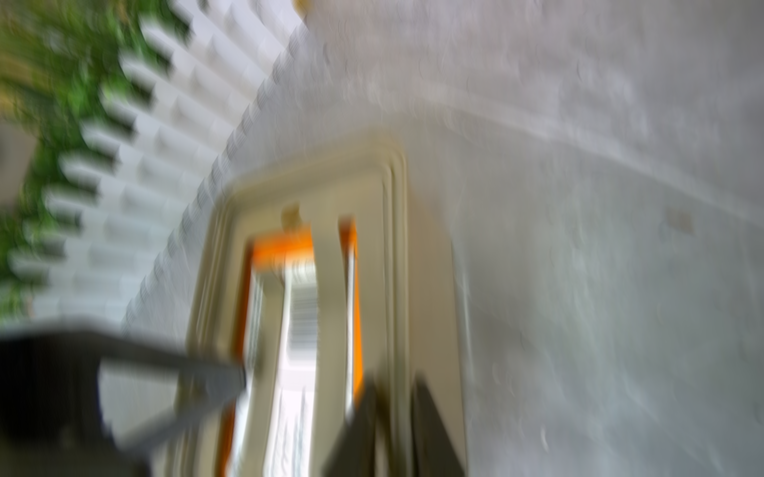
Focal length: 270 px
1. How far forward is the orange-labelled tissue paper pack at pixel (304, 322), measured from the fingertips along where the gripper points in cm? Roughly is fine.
4
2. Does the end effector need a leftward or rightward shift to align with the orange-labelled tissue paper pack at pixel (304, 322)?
left
